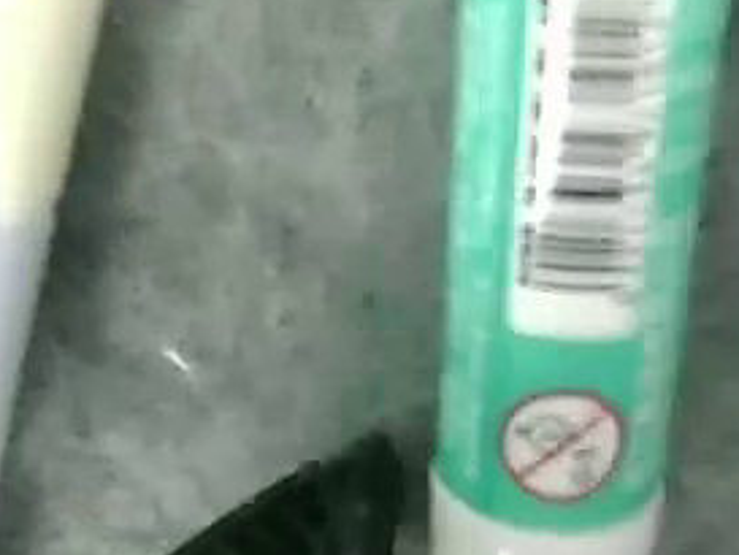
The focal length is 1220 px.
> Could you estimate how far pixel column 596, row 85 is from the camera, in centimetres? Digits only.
8.8
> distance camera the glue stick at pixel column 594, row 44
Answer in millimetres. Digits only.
86
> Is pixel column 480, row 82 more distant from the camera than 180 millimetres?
no
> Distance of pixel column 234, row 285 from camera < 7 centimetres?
no
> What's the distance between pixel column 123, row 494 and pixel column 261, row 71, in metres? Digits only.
0.044
